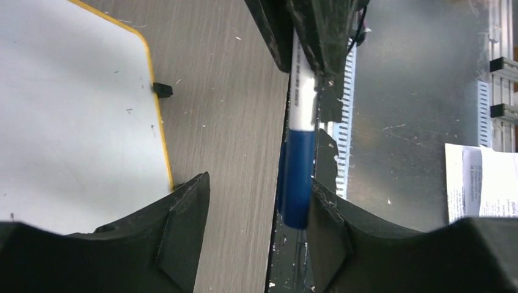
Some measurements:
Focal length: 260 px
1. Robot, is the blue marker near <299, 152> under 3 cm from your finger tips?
No
